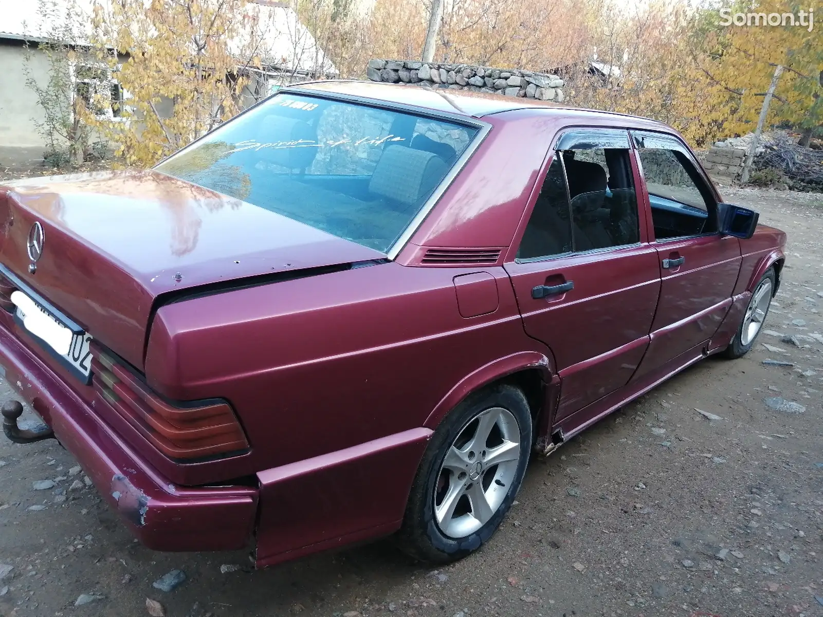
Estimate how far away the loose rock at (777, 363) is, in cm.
509.4
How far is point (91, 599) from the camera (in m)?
2.24
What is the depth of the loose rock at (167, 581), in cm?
235.7
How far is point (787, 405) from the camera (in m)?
4.36
